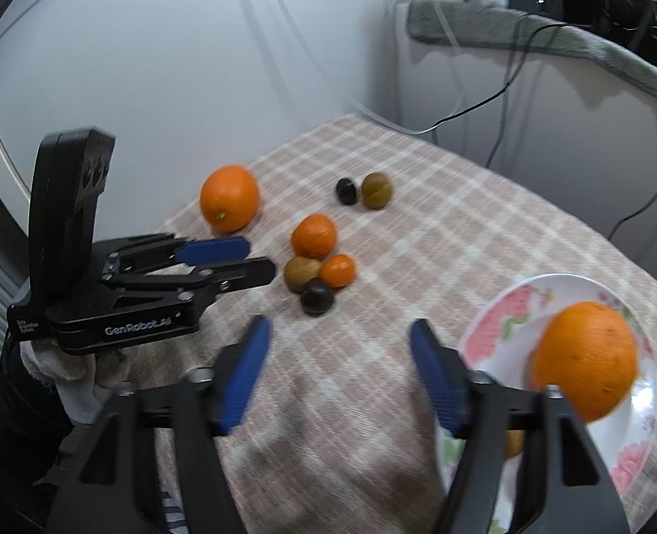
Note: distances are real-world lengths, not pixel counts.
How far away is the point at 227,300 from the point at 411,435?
0.177 m

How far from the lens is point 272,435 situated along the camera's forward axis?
151 mm

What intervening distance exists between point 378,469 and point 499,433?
11.1cm

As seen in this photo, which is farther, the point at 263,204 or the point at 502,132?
the point at 502,132

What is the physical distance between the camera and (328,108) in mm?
405

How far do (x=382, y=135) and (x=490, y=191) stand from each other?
6.89 inches

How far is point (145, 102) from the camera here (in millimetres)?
231

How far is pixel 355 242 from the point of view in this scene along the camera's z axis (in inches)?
9.43

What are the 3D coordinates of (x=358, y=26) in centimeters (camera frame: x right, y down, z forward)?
(4.7, -40.3, 32.5)

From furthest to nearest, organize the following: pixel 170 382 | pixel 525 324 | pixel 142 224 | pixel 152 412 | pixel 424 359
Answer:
pixel 142 224 > pixel 170 382 > pixel 525 324 > pixel 424 359 > pixel 152 412

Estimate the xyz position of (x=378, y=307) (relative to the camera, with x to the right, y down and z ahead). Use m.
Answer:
(0.037, 0.030, 0.198)

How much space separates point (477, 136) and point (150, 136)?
515 millimetres

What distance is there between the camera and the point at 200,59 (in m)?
0.239

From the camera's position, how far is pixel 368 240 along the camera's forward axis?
0.782 ft

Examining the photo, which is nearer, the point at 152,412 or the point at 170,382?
the point at 152,412

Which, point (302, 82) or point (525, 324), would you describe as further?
point (302, 82)

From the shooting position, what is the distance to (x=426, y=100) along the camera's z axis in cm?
42.8

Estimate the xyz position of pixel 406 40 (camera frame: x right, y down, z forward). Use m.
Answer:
(0.140, -0.409, 0.354)

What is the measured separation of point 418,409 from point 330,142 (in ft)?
1.124

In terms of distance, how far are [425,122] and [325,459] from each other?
0.560 meters

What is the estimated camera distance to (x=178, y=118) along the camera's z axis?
27.4 cm

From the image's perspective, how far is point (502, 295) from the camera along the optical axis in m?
0.143

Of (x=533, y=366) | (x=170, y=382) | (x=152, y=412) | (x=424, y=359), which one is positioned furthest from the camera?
(x=170, y=382)
